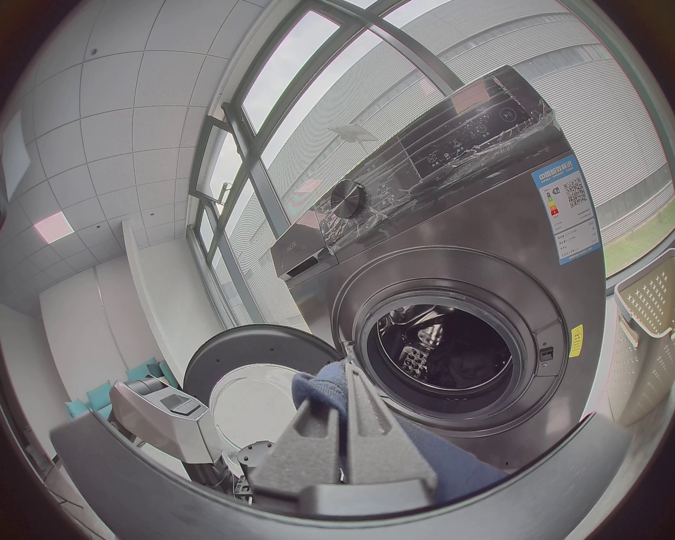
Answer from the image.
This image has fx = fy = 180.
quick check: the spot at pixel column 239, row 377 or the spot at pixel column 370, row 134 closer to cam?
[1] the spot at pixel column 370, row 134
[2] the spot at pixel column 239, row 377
[2]
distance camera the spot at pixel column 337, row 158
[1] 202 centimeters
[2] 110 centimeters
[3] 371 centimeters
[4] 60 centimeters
[2]
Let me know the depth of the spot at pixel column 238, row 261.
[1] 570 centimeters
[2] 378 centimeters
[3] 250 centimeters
[3]
